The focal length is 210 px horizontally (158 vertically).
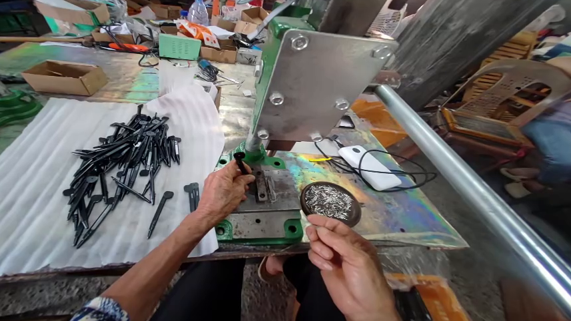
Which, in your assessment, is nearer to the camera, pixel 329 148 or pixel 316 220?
pixel 316 220

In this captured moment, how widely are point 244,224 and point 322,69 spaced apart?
320mm

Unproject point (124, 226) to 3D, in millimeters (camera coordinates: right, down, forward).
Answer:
(-259, 142, 325)

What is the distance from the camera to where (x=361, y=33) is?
0.406 ft

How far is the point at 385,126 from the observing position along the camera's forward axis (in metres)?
1.579

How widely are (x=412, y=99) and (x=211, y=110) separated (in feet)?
5.153

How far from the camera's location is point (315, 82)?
0.153 m

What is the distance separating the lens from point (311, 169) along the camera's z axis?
52.9cm

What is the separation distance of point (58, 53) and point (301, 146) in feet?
3.291

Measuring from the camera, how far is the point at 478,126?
1.311 meters

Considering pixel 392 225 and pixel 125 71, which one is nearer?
pixel 392 225

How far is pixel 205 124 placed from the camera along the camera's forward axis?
1.593 feet

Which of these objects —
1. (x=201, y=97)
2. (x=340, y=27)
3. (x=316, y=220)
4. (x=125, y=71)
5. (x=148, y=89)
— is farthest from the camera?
(x=125, y=71)

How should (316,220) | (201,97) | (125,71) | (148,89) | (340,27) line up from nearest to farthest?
(340,27) → (316,220) → (201,97) → (148,89) → (125,71)

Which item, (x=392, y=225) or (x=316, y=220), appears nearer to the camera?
(x=316, y=220)

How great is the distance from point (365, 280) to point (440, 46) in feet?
5.217

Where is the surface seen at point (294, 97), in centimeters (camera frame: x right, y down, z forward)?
(0.7, -6.8, 16.5)

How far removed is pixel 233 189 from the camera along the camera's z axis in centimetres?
29.1

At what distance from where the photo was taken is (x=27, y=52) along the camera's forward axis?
1.733 ft

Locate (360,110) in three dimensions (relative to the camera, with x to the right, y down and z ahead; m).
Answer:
(0.509, -0.470, 1.517)

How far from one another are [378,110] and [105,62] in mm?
1549

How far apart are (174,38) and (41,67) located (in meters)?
0.447

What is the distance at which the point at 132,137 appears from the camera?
41.8cm
